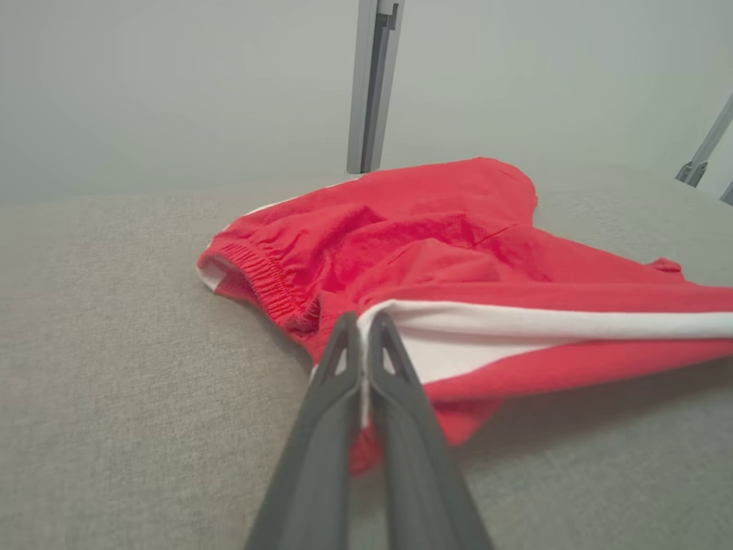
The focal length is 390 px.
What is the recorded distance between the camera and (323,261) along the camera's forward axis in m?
0.240

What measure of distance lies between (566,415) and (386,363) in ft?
0.517

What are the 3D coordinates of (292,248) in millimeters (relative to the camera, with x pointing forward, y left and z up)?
(237, 45, 16)

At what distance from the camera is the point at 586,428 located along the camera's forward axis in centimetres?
19.3

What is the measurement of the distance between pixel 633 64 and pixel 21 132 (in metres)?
1.090

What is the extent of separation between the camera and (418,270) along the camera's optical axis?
0.699 ft

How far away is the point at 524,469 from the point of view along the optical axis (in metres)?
0.173

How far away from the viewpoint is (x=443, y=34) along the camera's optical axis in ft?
2.156

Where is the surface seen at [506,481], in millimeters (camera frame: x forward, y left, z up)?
(169, -63, -93)

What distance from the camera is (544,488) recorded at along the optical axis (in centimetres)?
16.8

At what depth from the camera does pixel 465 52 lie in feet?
2.251

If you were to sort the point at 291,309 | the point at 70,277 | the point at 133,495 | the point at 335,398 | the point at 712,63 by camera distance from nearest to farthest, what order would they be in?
the point at 335,398
the point at 133,495
the point at 291,309
the point at 70,277
the point at 712,63

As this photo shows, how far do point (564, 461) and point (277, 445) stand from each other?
0.441 feet

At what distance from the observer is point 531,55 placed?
2.389 ft

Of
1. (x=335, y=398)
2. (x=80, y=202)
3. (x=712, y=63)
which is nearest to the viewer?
(x=335, y=398)

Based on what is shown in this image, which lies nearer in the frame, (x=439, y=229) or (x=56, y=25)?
(x=439, y=229)

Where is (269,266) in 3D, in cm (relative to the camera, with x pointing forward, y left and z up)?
(22.0, 5.4, 0.4)

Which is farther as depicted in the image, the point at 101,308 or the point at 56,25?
the point at 56,25

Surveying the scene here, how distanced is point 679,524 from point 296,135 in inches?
25.86

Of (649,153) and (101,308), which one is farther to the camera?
(649,153)

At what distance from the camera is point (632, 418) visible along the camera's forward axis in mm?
200

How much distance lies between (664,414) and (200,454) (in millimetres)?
238

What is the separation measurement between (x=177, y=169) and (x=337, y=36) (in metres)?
0.317
